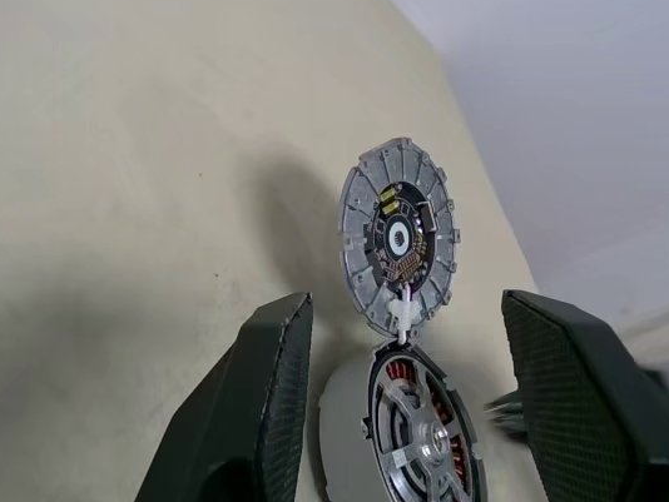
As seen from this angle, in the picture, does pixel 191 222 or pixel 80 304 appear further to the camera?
pixel 191 222

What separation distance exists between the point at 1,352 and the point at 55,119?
80 millimetres

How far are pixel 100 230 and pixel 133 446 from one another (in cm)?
6.4

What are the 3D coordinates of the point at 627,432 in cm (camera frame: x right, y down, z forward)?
(3.6, 2.2, 5.8)

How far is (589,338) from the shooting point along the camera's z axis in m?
0.073

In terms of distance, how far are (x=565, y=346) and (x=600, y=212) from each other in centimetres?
95.4

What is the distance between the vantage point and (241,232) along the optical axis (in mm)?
203

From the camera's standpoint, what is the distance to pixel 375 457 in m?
0.159

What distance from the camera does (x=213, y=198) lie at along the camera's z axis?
7.84 inches

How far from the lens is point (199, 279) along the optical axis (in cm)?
17.3

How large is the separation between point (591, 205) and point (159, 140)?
896 millimetres

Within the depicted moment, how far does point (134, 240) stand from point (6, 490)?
0.079m

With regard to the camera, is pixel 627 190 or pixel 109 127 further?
pixel 627 190

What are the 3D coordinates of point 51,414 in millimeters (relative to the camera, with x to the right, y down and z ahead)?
(-64, 37, 112)

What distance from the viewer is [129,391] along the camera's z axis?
13.0cm

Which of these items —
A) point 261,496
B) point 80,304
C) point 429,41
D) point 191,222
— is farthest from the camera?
point 429,41

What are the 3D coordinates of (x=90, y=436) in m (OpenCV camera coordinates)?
(-0.058, 0.044, 0.116)

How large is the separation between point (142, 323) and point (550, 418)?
0.113 meters

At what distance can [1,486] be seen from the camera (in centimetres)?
9.9

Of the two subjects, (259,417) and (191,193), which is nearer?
(259,417)

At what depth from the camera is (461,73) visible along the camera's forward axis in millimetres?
793

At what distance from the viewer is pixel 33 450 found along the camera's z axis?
10.6cm

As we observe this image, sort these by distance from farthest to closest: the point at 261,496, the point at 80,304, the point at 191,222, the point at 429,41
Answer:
1. the point at 429,41
2. the point at 191,222
3. the point at 80,304
4. the point at 261,496
